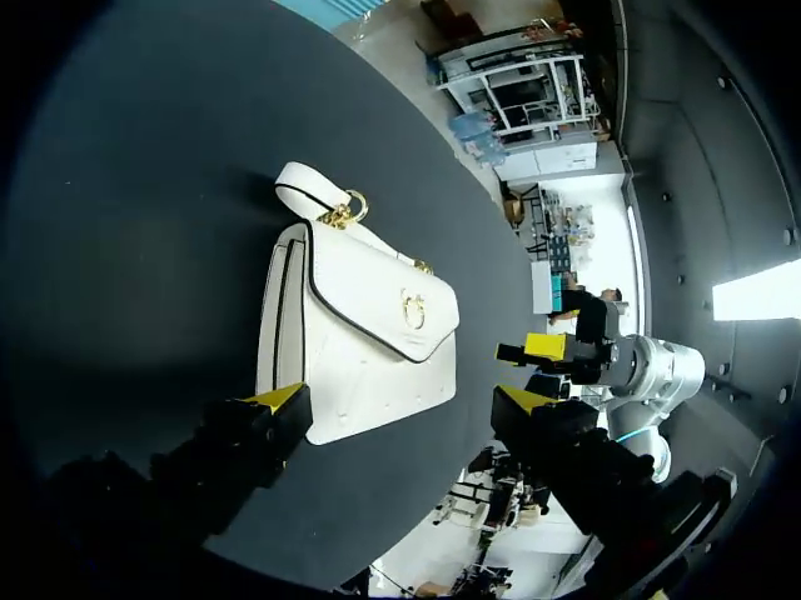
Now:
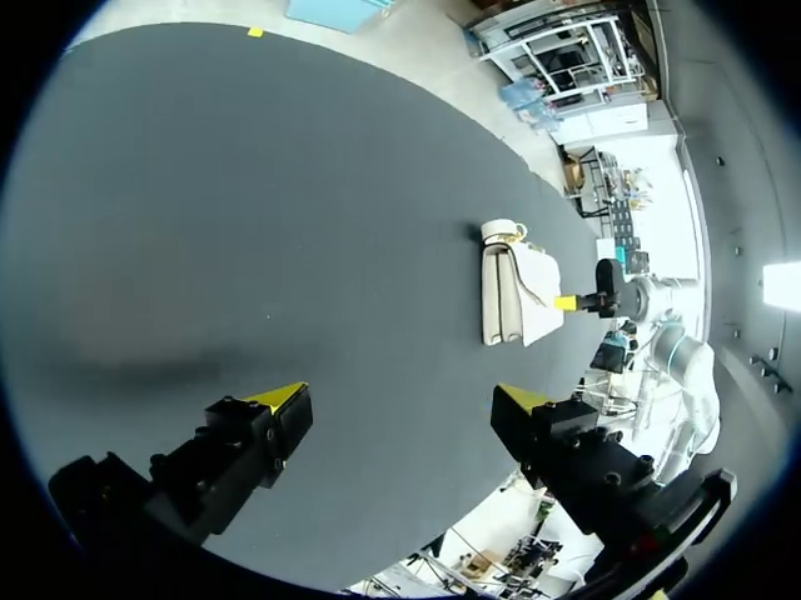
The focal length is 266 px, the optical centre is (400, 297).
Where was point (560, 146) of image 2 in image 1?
[502, 182]
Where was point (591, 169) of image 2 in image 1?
[532, 206]
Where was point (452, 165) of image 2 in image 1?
[347, 105]
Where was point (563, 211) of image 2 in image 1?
[494, 216]
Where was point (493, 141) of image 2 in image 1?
[412, 110]
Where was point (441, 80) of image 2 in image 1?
hidden
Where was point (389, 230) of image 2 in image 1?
[236, 133]
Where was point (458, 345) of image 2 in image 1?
hidden
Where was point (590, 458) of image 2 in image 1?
on the gripper
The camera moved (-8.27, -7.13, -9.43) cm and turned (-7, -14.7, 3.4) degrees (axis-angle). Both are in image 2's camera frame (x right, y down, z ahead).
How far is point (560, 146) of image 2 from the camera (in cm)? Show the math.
Match in image 1: (502, 182)
Lens distortion: too large to triangulate
Estimated depth ≈ 378.5 cm
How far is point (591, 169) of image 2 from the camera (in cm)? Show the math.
Match in image 1: (532, 206)
Lens distortion: too large to triangulate
Estimated depth ≈ 374.9 cm
